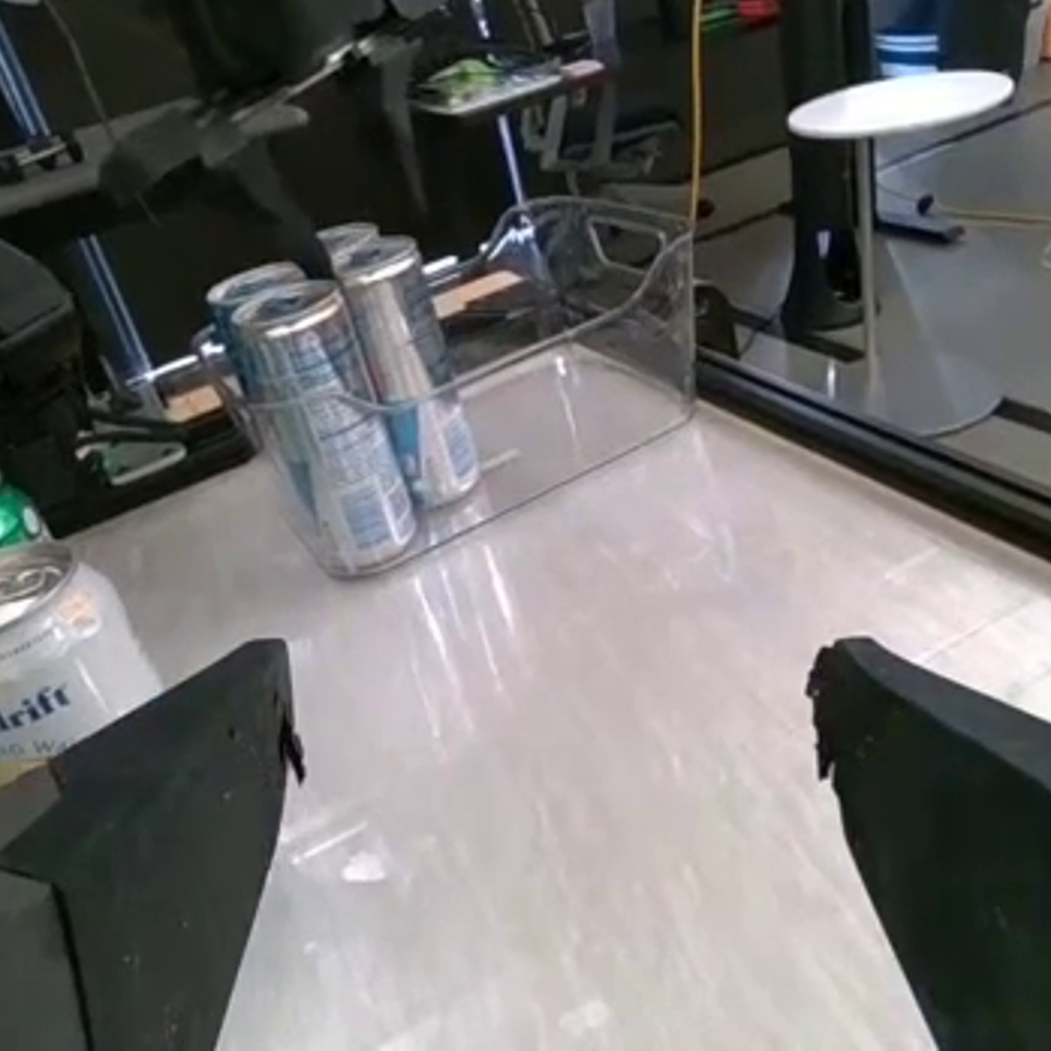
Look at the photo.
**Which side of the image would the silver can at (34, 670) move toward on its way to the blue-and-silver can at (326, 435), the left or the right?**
Right

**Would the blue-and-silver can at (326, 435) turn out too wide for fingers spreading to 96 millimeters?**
No

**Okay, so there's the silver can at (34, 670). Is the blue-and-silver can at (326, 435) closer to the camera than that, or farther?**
Farther

